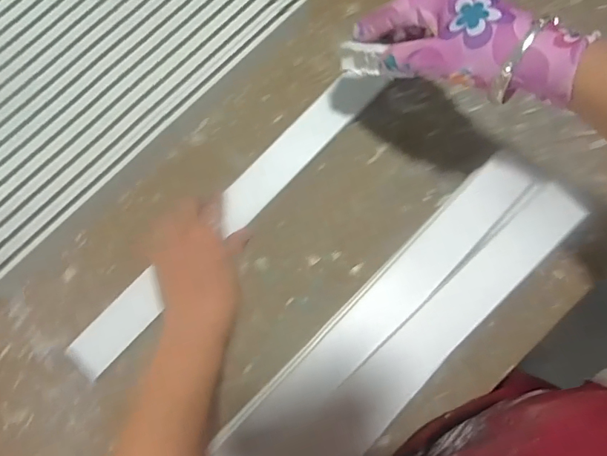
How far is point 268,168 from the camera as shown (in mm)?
434

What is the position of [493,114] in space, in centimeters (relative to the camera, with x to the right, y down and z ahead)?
(21.0, -12.6, 47.3)

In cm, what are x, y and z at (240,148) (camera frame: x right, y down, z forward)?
(-6.6, -8.4, 45.1)

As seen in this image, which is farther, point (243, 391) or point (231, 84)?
point (231, 84)

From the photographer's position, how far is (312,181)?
44.3 centimetres

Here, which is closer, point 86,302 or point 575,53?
point 575,53

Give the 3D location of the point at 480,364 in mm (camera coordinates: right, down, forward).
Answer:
(171, 131, 412)

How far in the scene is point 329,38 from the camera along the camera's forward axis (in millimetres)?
484

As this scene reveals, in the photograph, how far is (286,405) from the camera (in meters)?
0.336

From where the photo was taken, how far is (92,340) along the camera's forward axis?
15.76 inches

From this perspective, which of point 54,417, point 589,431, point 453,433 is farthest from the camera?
point 54,417

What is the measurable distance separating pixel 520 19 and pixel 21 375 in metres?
0.513

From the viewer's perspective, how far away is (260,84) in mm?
469

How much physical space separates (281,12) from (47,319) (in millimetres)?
387

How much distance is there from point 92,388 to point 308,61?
1.325 feet

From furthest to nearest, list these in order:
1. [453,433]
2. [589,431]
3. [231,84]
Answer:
1. [231,84]
2. [453,433]
3. [589,431]

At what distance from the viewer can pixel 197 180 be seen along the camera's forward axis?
17.48 inches

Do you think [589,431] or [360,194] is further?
[360,194]

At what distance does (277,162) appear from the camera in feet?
1.430

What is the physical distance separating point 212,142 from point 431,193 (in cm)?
23.6

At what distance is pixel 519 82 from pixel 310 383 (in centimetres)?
26.7

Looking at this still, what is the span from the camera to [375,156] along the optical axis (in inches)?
17.89

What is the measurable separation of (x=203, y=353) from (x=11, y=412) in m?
0.233
